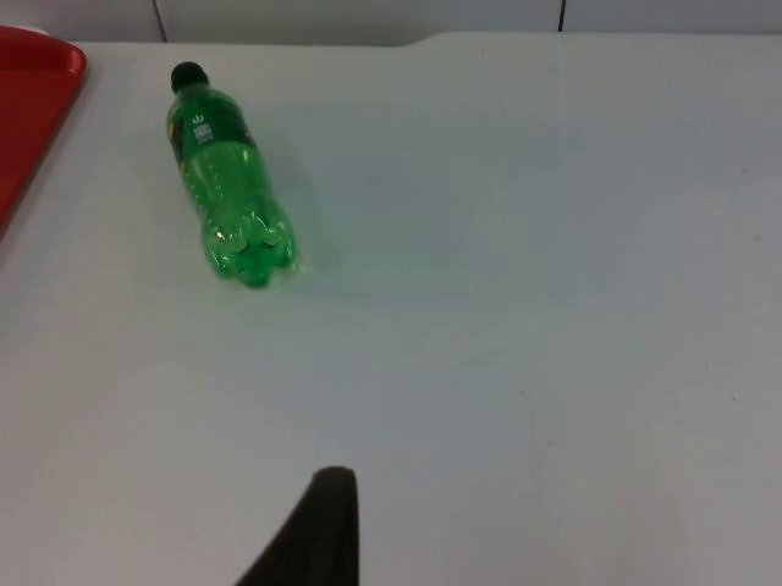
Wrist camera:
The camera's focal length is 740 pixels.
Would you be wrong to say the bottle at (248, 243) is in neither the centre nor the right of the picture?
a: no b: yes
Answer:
a
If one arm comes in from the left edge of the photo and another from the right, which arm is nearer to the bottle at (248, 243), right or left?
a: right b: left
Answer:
b
